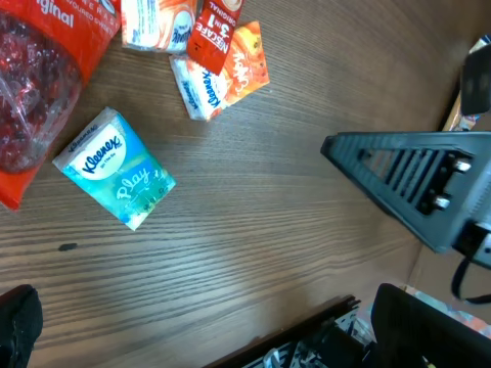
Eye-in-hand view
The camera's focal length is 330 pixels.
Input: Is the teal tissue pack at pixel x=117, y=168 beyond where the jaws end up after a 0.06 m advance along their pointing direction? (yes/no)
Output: Yes
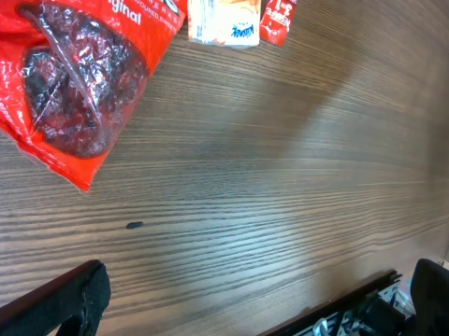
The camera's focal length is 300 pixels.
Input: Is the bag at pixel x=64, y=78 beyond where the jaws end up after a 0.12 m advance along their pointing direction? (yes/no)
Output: No
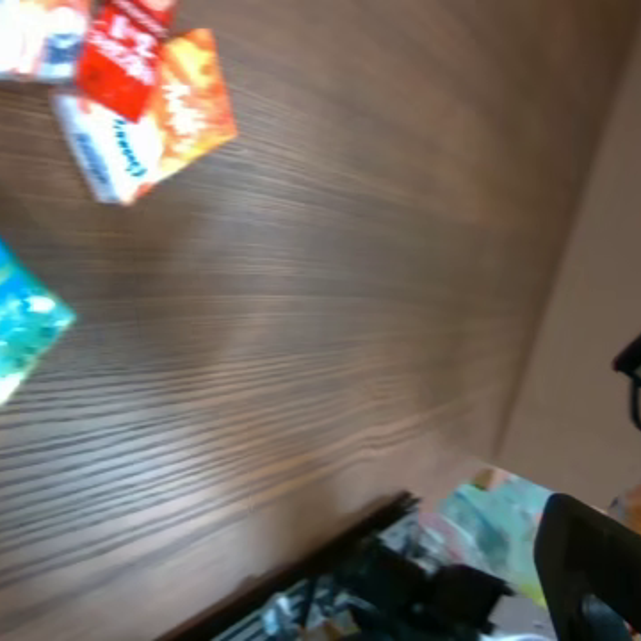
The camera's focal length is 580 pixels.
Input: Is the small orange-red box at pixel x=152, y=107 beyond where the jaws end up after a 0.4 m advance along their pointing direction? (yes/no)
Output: No
